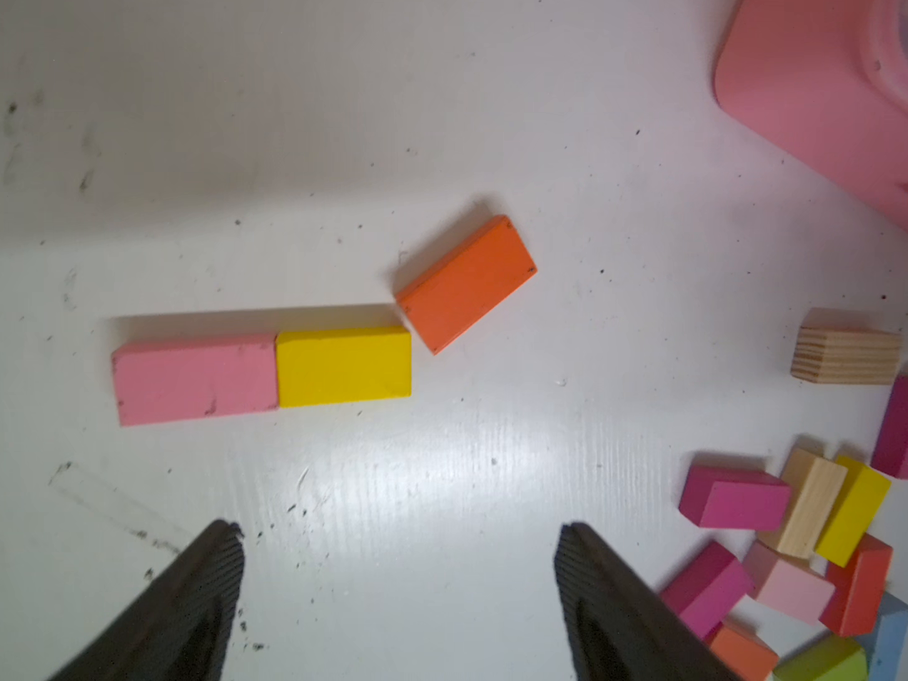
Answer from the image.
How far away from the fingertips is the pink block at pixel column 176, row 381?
4.5 in
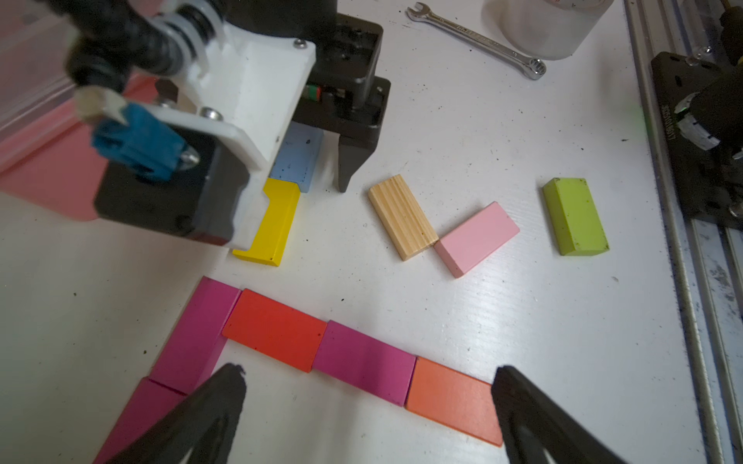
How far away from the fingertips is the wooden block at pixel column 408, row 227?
4.5 in
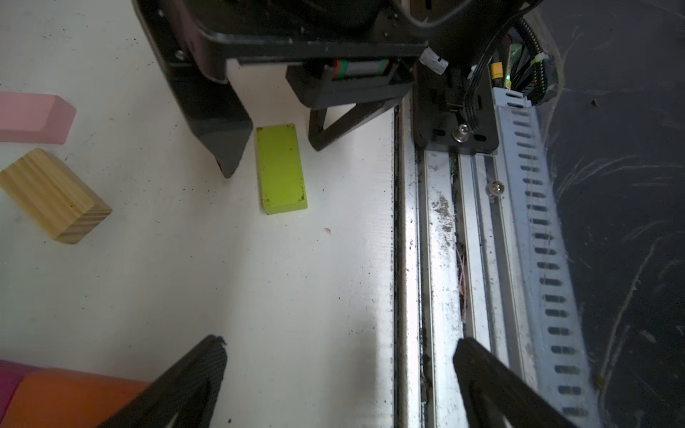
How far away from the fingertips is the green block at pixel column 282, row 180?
4.3 in
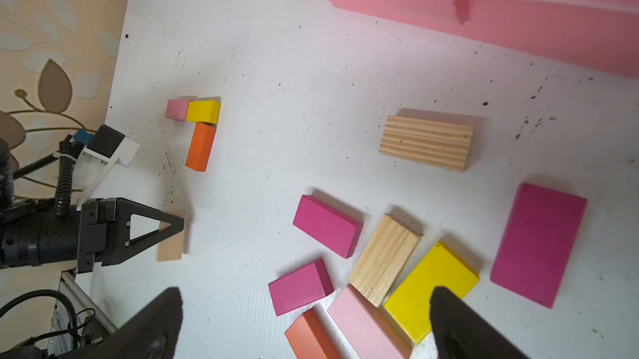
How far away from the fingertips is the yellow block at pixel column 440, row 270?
4.7 in
